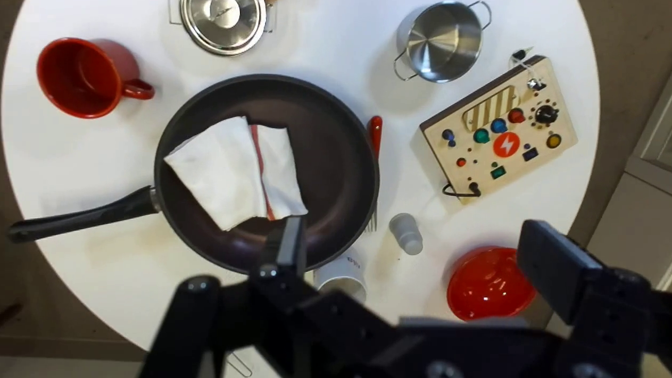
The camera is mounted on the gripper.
camera-to-towel @ (222,169) distance - 55.8cm.
estimated depth of the pan @ (331,151) - 58.7cm.
estimated depth of the spot at pixel (254,198) - 56.8cm.
Euclidean the spot at pixel (294,286)–the towel @ (222,169) - 47.8cm.
depth of the spot at pixel (501,202) - 63.9cm.
depth separation the spot at pixel (294,286) to the spot at pixel (420,283) - 58.8cm.
range the pan @ (331,151) to the spot at pixel (501,202) - 29.4cm.
depth of the spot at pixel (560,80) - 56.7cm.
